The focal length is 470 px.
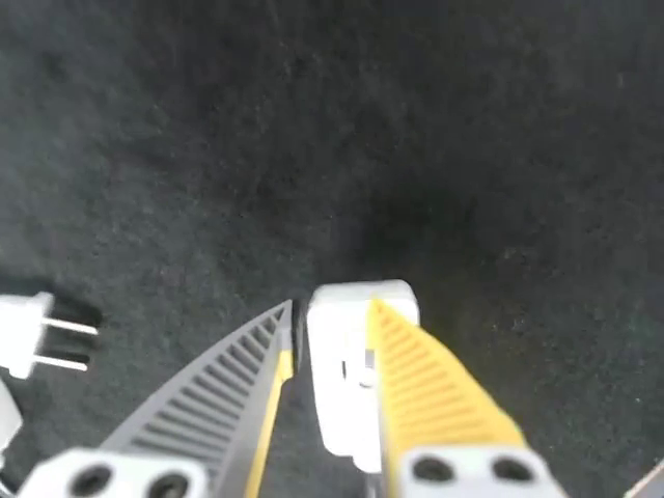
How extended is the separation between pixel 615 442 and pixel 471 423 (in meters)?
0.101

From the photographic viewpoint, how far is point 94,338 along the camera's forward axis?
13.2cm

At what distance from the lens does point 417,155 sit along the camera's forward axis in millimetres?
106

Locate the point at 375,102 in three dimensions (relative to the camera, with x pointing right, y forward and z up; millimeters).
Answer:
(11, 100, 30)

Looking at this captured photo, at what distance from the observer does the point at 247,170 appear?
0.351ft

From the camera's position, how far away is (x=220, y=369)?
9.8 cm

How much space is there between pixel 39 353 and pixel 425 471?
4.47 inches

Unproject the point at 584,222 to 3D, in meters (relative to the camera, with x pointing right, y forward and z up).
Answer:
(0.064, 0.114, 0.005)

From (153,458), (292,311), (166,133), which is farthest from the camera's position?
(292,311)

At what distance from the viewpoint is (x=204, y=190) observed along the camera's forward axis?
4.30 inches

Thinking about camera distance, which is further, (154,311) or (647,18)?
(154,311)

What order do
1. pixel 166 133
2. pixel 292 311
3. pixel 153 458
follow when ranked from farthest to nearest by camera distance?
pixel 292 311 → pixel 166 133 → pixel 153 458

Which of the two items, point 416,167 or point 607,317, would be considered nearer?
point 416,167

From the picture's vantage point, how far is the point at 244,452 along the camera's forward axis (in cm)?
8.6

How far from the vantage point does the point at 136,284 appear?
12.3 cm

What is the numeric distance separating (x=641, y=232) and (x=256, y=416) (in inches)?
3.97

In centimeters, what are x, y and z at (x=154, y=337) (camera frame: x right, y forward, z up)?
(-4.6, 13.1, -2.6)

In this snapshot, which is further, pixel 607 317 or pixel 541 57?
pixel 607 317

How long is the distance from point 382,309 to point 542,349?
54mm

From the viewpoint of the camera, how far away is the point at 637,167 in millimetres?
108

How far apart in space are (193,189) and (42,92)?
0.118ft

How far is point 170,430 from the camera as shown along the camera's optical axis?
8.4 centimetres
